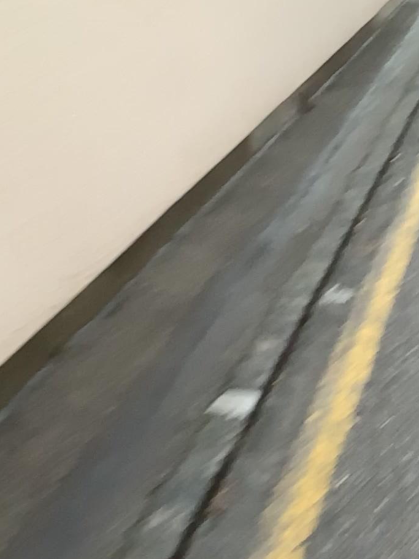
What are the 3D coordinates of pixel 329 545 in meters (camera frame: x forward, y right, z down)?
(2.10, 0.26, 0.58)

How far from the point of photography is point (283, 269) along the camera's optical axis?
12.0ft

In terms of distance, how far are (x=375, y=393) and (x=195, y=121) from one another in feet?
7.13

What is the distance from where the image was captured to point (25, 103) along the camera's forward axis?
10.1ft

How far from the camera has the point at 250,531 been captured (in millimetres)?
2214

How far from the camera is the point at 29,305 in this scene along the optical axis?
10.0ft

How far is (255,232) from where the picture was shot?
4055mm

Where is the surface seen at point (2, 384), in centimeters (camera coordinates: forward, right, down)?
(290, -60, 31)

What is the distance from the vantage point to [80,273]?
3.38 metres

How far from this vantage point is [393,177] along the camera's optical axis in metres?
4.55

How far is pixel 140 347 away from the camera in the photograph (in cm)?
315

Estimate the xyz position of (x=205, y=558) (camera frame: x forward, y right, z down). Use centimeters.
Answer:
(214, -1, 62)

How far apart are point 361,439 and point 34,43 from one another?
1613 mm

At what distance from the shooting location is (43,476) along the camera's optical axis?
8.14 ft
